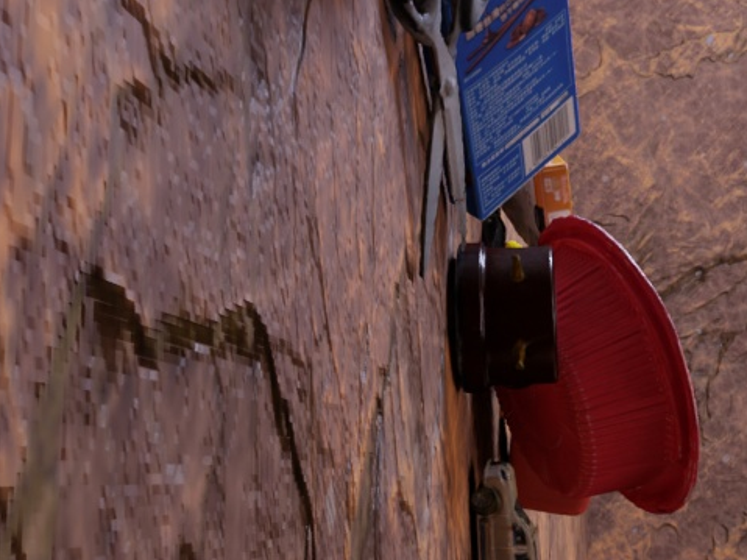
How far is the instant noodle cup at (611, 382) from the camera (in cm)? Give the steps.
Endpoints: (579, 217), (579, 514)
Real size: about 18.7 cm
Size in the image = 514 - 217 = 297 px
Focal length: about 1430 px
Distance from the camera = focal length * real size / size in the image = 1430 * 18.7 / 297 = 90.0 cm
